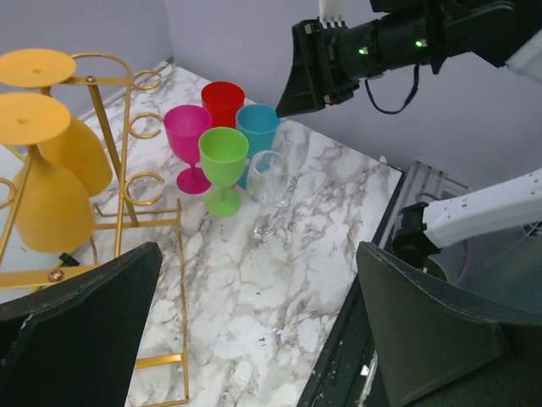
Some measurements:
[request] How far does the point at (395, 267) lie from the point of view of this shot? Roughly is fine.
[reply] 11 cm.
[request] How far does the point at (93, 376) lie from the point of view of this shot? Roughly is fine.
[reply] 9 cm.
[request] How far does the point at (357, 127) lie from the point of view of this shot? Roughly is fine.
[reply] 85 cm.
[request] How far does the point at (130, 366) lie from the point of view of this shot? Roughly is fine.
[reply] 12 cm.
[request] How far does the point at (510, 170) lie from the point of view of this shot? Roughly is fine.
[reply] 74 cm.
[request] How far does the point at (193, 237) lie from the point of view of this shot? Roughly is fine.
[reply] 63 cm.
